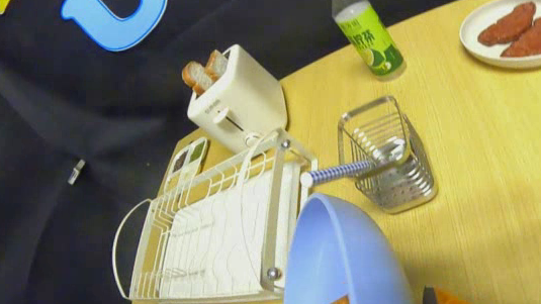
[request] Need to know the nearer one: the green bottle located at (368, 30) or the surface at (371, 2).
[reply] The green bottle located at (368, 30).
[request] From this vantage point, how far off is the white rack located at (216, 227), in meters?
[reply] 0.584 m.
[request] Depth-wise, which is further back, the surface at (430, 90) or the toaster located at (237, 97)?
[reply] The toaster located at (237, 97).
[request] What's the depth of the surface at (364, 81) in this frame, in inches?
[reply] 22.0 in.
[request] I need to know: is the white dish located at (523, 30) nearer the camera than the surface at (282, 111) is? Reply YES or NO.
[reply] YES.
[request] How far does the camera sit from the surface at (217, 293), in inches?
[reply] 19.4 in.
